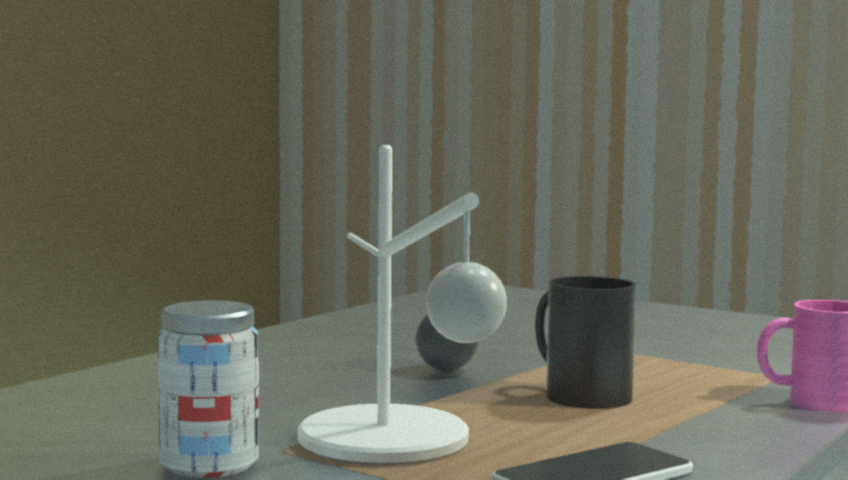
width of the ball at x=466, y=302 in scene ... 55 millimetres.
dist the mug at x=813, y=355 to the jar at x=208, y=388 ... 576 millimetres.
